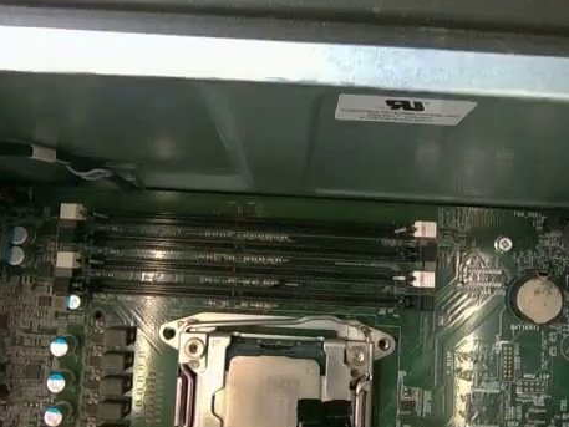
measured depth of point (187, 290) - 216 millimeters
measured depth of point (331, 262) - 217 millimeters
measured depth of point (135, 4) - 75 millimeters
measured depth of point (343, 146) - 145 millimeters
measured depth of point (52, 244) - 220 millimeters
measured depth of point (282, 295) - 214 millimeters
